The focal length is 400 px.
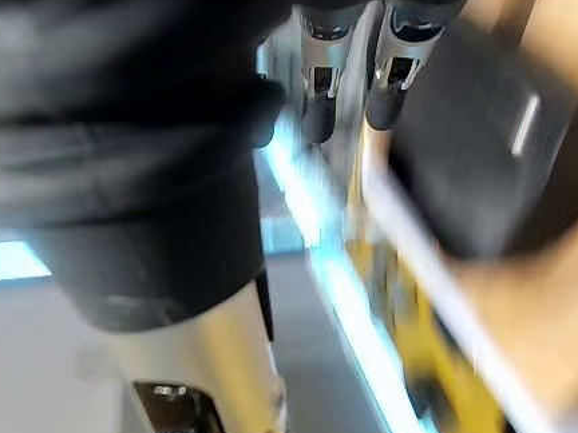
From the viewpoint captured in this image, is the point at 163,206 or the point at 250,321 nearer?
the point at 163,206

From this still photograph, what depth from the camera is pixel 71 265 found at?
7.1 cm

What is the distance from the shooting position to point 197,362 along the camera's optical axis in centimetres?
8.8

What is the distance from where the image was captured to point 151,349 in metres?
0.08

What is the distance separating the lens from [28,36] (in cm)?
4.6

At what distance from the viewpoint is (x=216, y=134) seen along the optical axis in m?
0.06

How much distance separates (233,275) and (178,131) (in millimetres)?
34

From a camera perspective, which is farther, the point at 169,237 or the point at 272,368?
the point at 272,368

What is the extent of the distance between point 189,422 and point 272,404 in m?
0.02

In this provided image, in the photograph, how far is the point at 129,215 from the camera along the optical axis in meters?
0.06

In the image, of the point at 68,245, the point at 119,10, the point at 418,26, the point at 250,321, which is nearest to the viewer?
the point at 119,10

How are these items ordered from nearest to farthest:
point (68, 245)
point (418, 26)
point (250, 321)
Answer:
point (68, 245) < point (250, 321) < point (418, 26)

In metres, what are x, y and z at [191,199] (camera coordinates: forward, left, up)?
(0.066, 0.016, 0.003)

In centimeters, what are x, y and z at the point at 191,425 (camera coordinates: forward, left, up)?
(10.0, 2.3, -5.1)

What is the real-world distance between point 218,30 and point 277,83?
2.2cm

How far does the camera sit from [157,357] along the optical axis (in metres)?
0.09

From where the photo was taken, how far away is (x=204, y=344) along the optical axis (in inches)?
3.39

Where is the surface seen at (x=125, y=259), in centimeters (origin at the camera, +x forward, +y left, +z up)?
(7.0, 2.8, -0.7)

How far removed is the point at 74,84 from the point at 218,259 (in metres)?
0.04

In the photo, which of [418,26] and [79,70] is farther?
[418,26]

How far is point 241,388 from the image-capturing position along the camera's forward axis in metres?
0.10

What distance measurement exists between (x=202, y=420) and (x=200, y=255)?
4.9cm

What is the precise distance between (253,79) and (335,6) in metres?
0.03
